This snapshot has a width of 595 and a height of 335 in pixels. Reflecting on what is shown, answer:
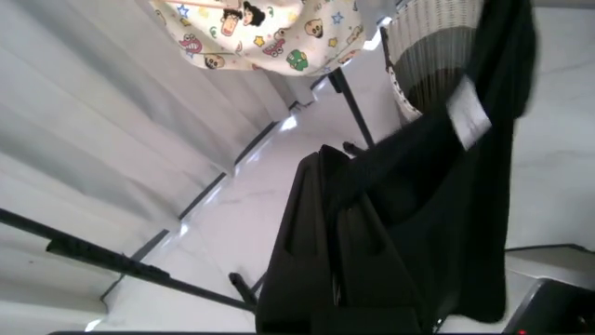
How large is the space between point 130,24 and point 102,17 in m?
0.09

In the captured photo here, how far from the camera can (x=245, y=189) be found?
57.80 inches

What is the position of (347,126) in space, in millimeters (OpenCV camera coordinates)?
(242, -197, 1393)

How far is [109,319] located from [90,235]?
415 mm

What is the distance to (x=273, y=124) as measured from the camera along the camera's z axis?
5.237 feet

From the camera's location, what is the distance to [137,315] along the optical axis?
1.35m

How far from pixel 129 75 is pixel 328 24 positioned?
0.90 metres

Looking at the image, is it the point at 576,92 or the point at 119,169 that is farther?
the point at 119,169

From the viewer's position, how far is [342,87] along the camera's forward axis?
84.9 cm

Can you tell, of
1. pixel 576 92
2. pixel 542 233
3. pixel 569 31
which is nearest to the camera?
pixel 542 233

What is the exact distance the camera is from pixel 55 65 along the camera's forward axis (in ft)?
3.29

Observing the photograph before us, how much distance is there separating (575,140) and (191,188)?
1.54 meters

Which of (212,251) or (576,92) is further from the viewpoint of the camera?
(212,251)

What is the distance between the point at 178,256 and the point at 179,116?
65.9cm

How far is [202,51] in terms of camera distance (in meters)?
0.71

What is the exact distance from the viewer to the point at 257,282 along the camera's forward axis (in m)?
1.11

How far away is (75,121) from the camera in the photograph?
1.12 metres

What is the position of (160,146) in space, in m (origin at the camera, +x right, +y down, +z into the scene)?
(-0.610, -0.101, 1.360)

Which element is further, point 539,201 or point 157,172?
point 157,172

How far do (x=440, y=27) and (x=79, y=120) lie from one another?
1.35m

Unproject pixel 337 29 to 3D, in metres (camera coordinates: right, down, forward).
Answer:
(0.088, -0.287, 0.616)

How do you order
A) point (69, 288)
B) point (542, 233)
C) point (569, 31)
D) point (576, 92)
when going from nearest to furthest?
point (542, 233) < point (576, 92) < point (569, 31) < point (69, 288)

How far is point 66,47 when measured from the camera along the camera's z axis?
998 millimetres
